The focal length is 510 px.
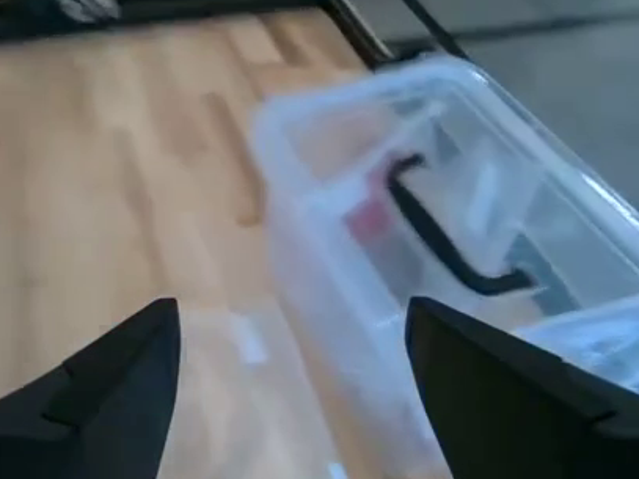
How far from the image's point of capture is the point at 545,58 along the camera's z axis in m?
2.146

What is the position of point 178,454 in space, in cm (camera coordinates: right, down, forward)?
(-9.7, 14.8, 33.8)

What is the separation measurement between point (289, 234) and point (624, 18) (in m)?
2.652

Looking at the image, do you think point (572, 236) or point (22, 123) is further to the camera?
point (22, 123)

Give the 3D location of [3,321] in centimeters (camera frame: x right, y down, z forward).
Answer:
(-24.3, 6.3, 36.0)

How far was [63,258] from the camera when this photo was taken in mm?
401

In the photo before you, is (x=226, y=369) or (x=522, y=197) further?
(x=226, y=369)

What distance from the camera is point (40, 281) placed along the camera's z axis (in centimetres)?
38.5

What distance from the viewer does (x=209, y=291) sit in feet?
1.359

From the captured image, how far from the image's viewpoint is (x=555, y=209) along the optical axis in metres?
0.333

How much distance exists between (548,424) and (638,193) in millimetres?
2001

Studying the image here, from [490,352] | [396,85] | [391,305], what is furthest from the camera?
[396,85]

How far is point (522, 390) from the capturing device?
7.3 cm

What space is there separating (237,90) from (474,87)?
0.904ft

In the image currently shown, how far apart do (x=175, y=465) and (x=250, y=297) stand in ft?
0.463

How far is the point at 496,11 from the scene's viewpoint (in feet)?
7.487

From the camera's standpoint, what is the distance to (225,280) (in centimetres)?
42.3

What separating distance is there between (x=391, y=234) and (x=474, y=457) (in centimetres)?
21.3

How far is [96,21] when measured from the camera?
0.561 meters

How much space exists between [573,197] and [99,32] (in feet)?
1.722

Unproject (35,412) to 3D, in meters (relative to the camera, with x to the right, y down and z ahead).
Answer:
(-0.034, 0.021, 0.056)

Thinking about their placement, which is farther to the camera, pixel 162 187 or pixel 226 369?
pixel 162 187

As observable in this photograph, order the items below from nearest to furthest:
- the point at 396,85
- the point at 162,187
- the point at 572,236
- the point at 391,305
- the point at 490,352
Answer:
the point at 490,352
the point at 391,305
the point at 572,236
the point at 396,85
the point at 162,187
